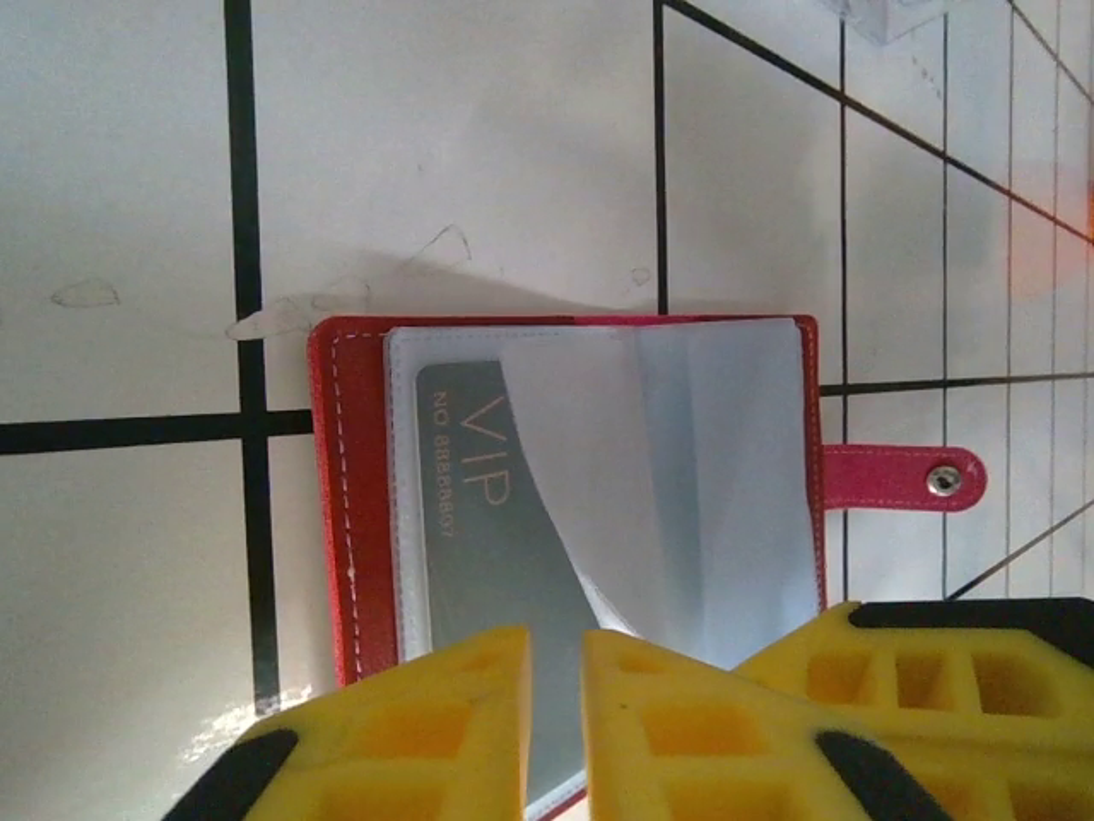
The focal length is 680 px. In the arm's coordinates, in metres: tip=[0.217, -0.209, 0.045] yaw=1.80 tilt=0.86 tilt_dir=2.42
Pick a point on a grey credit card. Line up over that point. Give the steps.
Grey credit card: pixel (499, 565)
Spot straight below the gripper: (435, 614)
Gap right in the image ≈ 0.014 m
Gap up in the image ≈ 0.006 m
Image right, in the arm's axes = (cos(yaw), sin(yaw)) = (cos(1.80), sin(1.80)) = (-0.227, 0.974)
Image up, in the arm's axes = (-sin(yaw), cos(yaw)) = (-0.974, -0.227)
Move = gap right × image right + gap up × image up = 0.014 × (-0.227, 0.974) + 0.006 × (-0.974, -0.227) = (-0.009, 0.012) m
New position = tip + move = (0.217, -0.209) + (-0.009, 0.012) = (0.208, -0.197) m
Distance to move = √((-0.009)² + 0.012²) = 0.015 m
Lined up before moving (within 0.02 m)? 0.015 < 0.02, so yes
